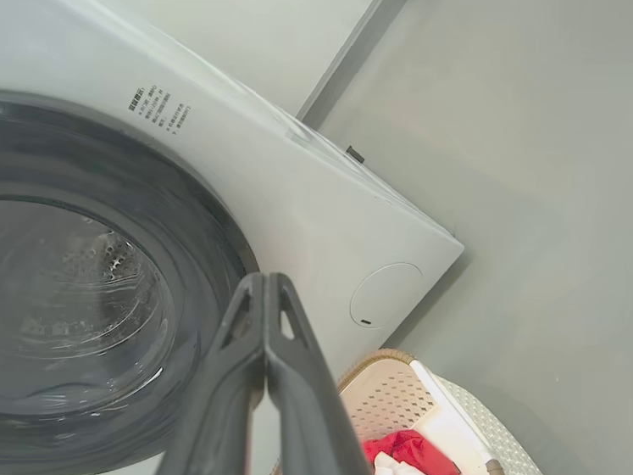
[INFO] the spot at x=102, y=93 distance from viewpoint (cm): 34.7
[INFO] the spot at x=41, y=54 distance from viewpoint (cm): 32.1
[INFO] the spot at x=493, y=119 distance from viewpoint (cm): 67.8
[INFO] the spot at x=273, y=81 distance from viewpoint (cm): 103.9
